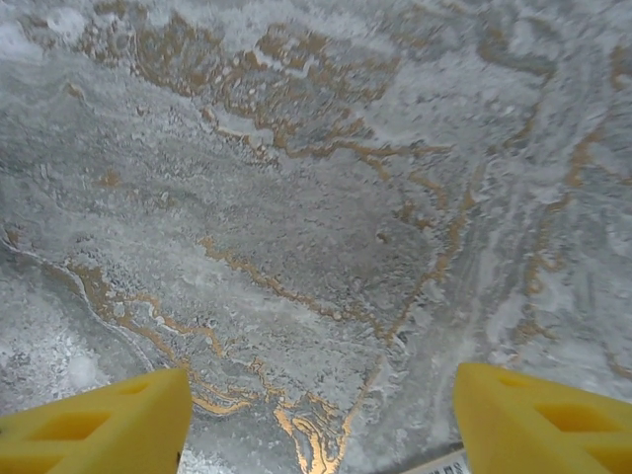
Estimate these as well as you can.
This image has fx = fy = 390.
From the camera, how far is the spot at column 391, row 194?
That's 129mm.
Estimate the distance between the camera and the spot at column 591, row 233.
119mm.
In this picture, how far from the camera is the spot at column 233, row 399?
137mm, roughly.
